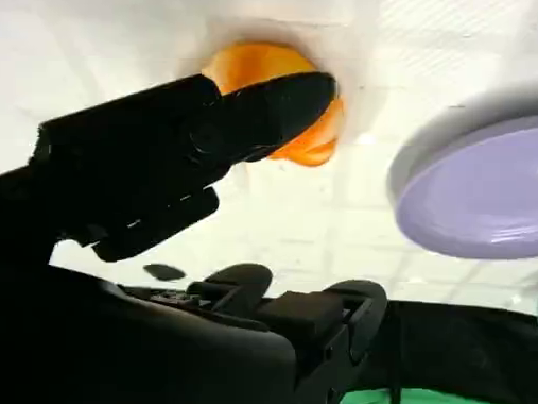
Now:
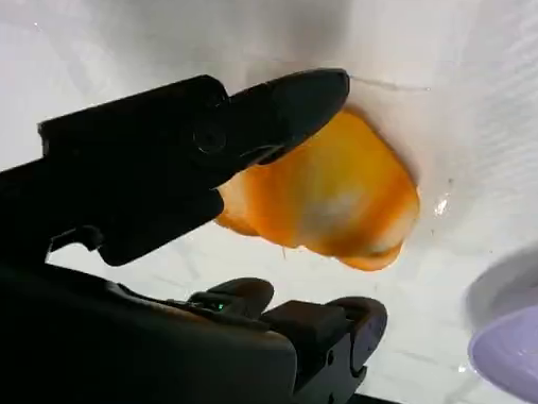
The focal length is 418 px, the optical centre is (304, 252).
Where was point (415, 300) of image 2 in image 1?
[352, 192]
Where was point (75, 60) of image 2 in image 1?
[65, 35]
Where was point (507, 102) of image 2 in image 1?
[388, 26]
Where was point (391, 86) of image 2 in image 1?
[313, 25]
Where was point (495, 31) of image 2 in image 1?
out of view
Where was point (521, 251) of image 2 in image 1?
[417, 132]
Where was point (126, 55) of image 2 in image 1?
[112, 26]
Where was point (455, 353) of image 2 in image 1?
[389, 233]
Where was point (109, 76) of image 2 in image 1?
[96, 45]
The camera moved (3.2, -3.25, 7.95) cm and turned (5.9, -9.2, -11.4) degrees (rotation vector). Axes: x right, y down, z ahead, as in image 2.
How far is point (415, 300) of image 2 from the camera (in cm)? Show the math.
Same point in image 1: (352, 192)
Lens distortion: small
Corrected for the turn = (352, 192) rotated by (-5.9, 9.2, 11.4) degrees = (428, 252)
Shift in y = 252 - 300 = -48 px
Pixels from centre = 252 - 252 = 0 px
Depth = (focal length × move down - pixels from centre × move ahead) / shift = (418 × (-3.25) - 0 × 7.95) / (-48) = (-1358.5 - 0) / (-48) = -1358.5 / (-48) = 28.3 cm
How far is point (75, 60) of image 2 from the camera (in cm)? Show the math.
Same point in image 1: (65, 35)
Lens distortion: small
Corrected for the turn = (65, 35) rotated by (-5.9, 9.2, 11.4) degrees = (193, 67)
Shift in x = 193 - 75 = 118 px
Pixels from centre = 193 - 304 = -111 px
Depth = (focal length × move right - pixels from centre × move ahead) / shift = (418 × 3.2 - (-111) × 7.95) / 118 = (1337.6 - (-882.45)) / 118 = 2220.05 / 118 = 18.8 cm
